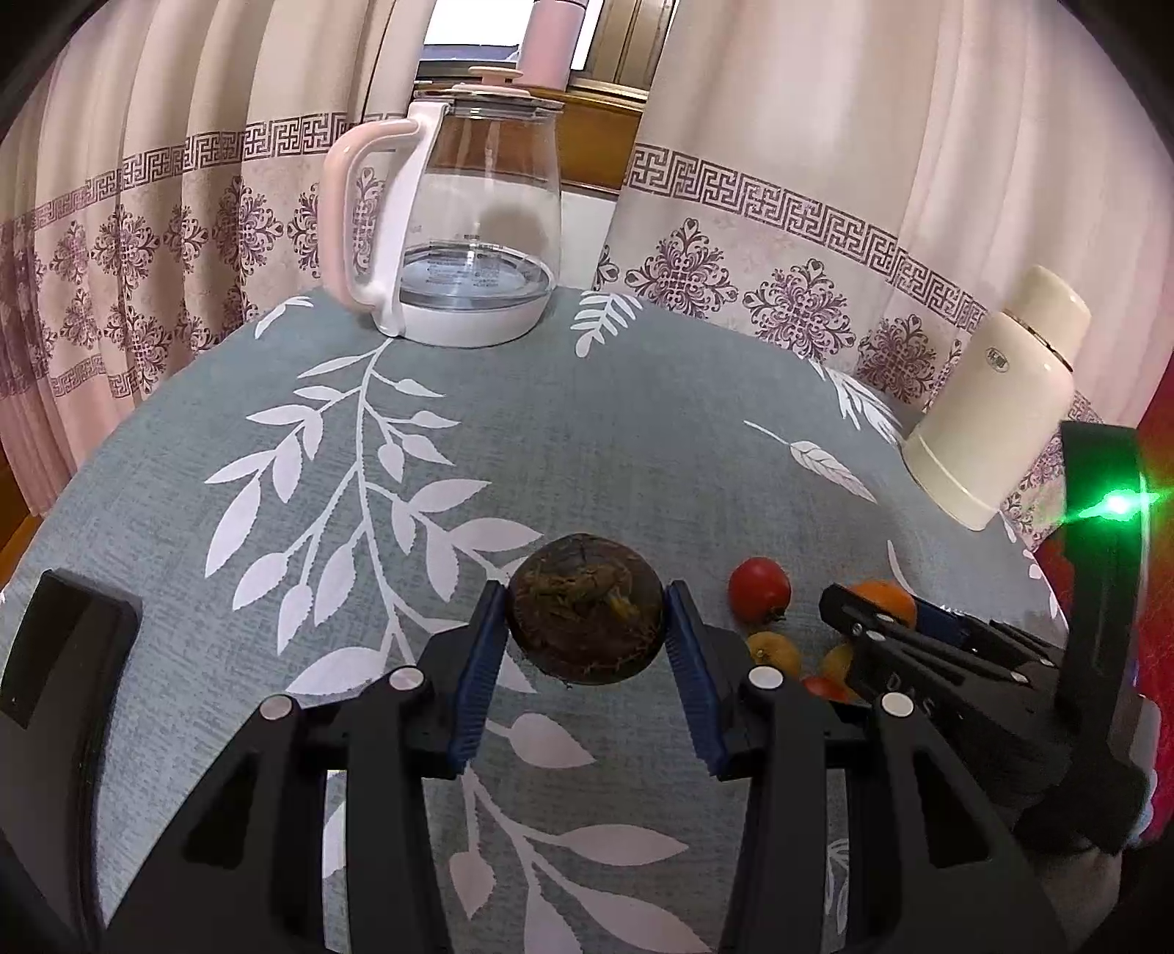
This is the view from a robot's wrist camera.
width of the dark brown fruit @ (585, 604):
3.9 centimetres
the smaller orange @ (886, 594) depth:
17.2 centimetres
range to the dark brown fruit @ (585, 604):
10.5 centimetres
